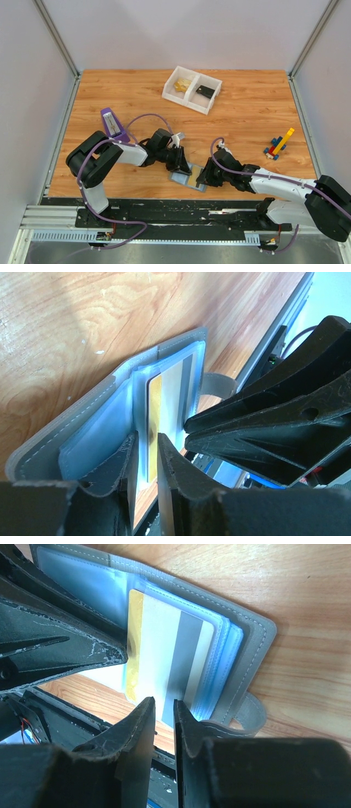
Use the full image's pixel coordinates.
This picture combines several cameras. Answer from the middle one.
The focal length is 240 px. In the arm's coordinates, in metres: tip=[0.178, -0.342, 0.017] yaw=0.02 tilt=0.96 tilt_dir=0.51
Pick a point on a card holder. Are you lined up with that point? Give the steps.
Card holder: pixel (43, 446)
Spot straight below the gripper: (148, 437)
Gap right in the picture ≈ -0.062 m
Gap up in the picture ≈ 0.025 m (as if seen from straight overhead; perspective puts the point's pixel below the landing spot)
Picture right, in the arm's axes = (cos(yaw), sin(yaw)) = (cos(0.02), sin(0.02)) = (1.000, 0.020)
Picture up, in the arm's axes = (-sin(yaw), cos(yaw)) = (-0.020, 1.000)
Move = gap right × picture right + gap up × picture up = -0.062 × (1.000, 0.020) + 0.025 × (-0.020, 1.000) = (-0.062, 0.024) m
Goal = tip + move = (0.178, -0.342) + (-0.062, 0.024) = (0.116, -0.318) m
Distance to move = √((-0.062)² + 0.024²) = 0.066 m
Lined up (within 0.02 m)? 0.066 ≥ 0.02, so no
